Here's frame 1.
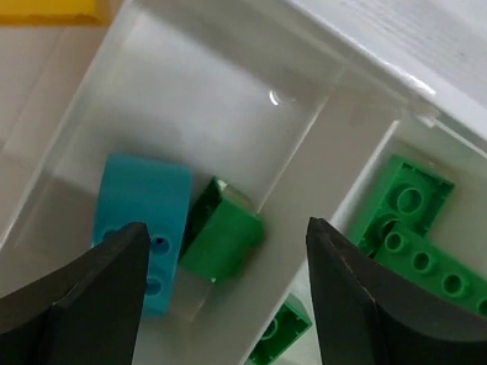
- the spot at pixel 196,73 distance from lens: 20.1 cm.
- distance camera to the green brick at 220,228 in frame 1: 18.6 cm.
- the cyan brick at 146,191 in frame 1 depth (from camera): 17.4 cm.
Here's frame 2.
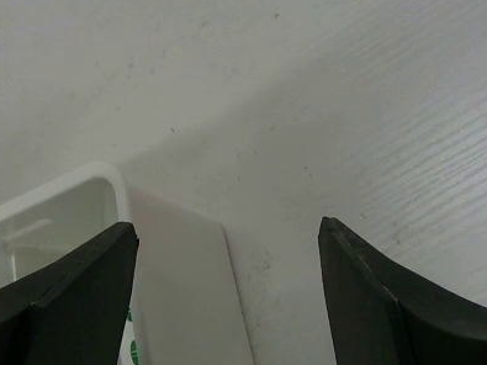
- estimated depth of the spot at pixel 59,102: 33.5 cm.
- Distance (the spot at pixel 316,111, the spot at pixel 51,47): 21.6 cm.
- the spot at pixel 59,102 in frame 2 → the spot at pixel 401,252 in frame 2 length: 24.6 cm.
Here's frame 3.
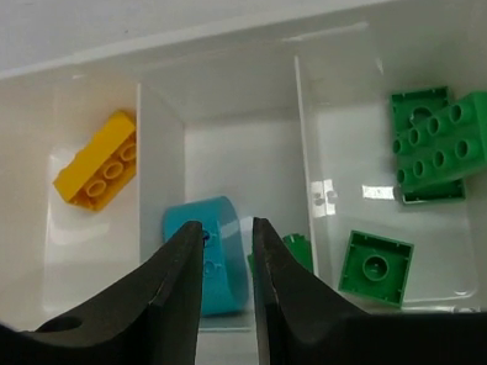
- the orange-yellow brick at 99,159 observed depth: 29.8 cm.
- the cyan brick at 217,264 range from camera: 25.2 cm.
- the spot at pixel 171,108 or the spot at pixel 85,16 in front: The spot at pixel 171,108.
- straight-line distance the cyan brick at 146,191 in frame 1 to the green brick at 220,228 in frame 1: 3.2 cm.
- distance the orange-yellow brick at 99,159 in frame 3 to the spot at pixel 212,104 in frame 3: 7.7 cm.
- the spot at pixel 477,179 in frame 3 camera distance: 23.7 cm.
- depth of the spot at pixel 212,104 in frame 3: 29.9 cm.
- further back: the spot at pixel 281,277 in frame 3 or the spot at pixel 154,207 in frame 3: The spot at pixel 154,207 in frame 3.
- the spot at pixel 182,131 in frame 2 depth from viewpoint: 28.0 cm.
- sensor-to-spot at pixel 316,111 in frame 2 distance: 24.3 cm.
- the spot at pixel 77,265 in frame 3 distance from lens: 32.6 cm.
